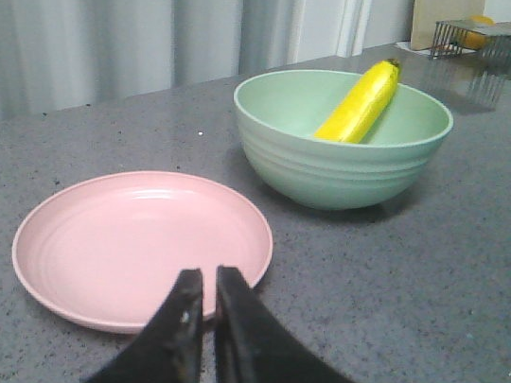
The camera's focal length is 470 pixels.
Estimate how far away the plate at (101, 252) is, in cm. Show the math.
Actual span ≈ 18.9 cm
Opposite edges: (17, 275), (267, 224)
Span in pixels = √((267 − 17)² + (275 − 224)²) = 255 px
Depth = focal length × actual span ÷ span in pixels = 470 × 18.9 ÷ 255 = 34.8 cm
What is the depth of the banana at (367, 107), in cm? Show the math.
Actual span ≈ 3.8 cm
Opposite edges: (349, 92), (378, 116)
Span in pixels = √((378 − 349)² + (116 − 92)²) = 38 px
Depth = focal length × actual span ÷ span in pixels = 470 × 3.8 ÷ 38 = 47.0 cm
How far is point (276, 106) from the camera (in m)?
0.512
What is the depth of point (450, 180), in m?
0.514
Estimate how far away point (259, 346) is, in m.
0.075
